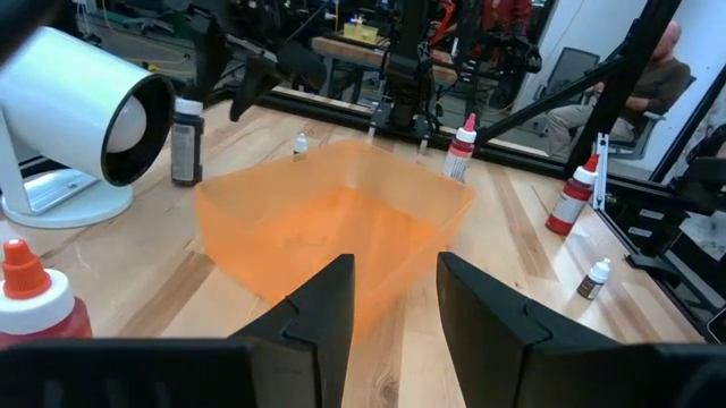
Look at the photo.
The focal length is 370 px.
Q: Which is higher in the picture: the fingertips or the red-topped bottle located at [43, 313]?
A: In the picture, the fingertips appear higher than the red-topped bottle located at [43, 313].
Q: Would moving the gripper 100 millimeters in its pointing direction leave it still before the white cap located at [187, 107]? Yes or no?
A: yes
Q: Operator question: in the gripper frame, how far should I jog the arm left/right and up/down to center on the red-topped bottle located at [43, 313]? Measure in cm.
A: Move the gripper 14.7 centimeters left and 4.0 centimeters down.
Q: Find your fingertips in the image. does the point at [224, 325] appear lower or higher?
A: In the image, the point at [224, 325] appears lower than the fingertips.
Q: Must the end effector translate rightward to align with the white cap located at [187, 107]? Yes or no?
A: no
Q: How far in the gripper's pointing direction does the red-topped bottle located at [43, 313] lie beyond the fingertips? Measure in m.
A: About 0.033 meters.
